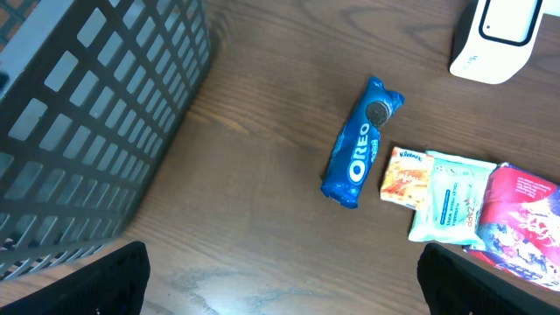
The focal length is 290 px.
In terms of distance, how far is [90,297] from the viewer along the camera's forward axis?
0.233 ft

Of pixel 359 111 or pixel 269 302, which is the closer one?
pixel 269 302

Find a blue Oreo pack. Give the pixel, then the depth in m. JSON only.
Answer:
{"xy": [359, 144], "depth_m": 0.383}

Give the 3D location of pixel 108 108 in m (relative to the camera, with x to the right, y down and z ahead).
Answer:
(-0.146, -0.041, 0.237)

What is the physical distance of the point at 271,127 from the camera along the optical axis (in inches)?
16.56

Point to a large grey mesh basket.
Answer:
(80, 131)

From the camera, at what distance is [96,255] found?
0.37 m

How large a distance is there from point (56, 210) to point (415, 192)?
0.38 metres

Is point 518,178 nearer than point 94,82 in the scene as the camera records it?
No

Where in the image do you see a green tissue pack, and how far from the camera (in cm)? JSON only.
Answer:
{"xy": [446, 197], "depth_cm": 35.5}

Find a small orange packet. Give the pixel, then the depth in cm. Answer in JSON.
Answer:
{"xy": [402, 176], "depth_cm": 37.1}

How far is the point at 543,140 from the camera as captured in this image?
0.42 meters

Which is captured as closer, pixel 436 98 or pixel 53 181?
pixel 53 181

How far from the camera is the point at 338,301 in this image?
0.36m

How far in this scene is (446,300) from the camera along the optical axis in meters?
0.08

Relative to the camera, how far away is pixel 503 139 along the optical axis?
1.373 feet

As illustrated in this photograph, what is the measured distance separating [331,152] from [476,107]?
0.24 m

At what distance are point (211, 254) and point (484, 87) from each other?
47.9cm

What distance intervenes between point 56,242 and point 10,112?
0.14 metres

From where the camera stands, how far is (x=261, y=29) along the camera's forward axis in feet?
1.53

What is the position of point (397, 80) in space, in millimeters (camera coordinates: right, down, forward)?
(181, -121, 443)
